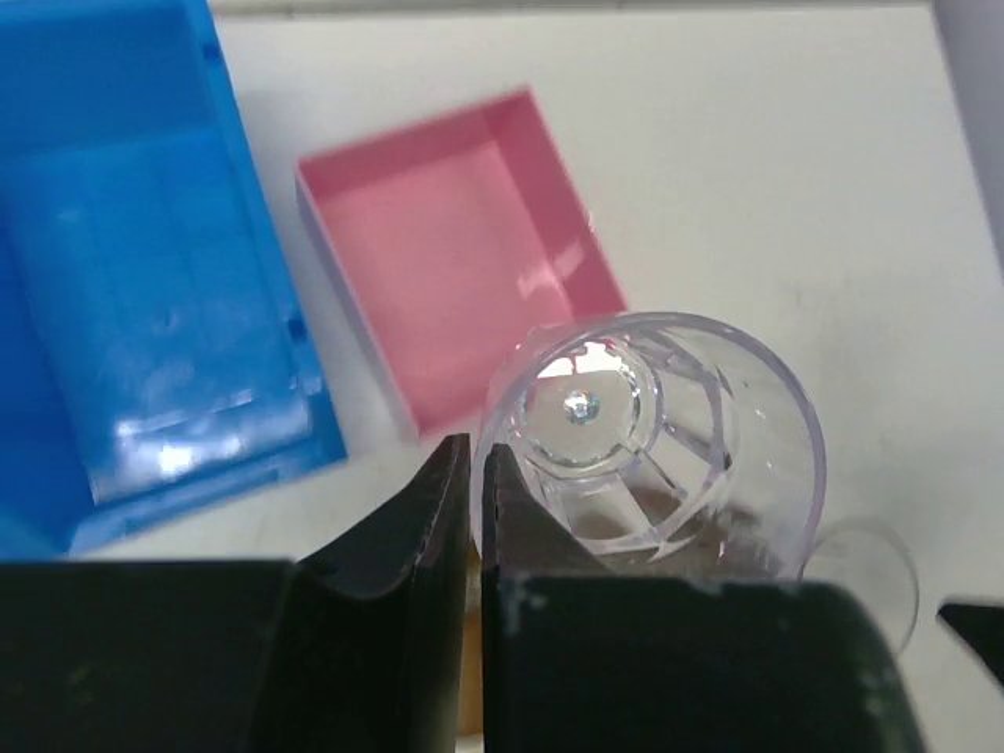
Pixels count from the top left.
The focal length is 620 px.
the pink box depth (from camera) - 41 centimeters
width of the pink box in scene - 15 centimeters
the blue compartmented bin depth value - 36 centimeters
